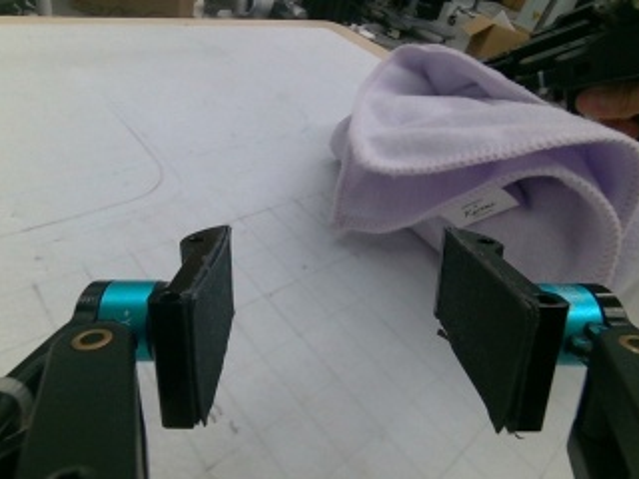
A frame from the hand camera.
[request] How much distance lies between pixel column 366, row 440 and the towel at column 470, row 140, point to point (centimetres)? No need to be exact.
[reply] Around 13 cm, point to point.
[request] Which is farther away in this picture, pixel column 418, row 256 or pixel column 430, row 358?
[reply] Pixel column 418, row 256 is the farther one.
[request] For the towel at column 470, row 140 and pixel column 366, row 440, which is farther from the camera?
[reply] It's the towel at column 470, row 140.
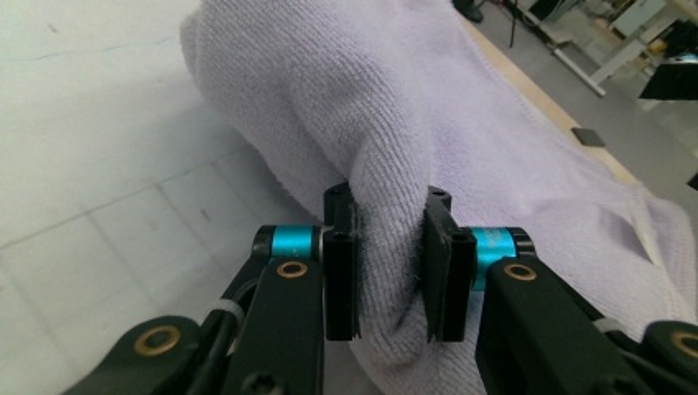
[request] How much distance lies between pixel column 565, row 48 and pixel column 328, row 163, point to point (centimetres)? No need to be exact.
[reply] Around 350 cm, point to point.
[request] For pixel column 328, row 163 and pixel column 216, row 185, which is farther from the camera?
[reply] It's pixel column 216, row 185.
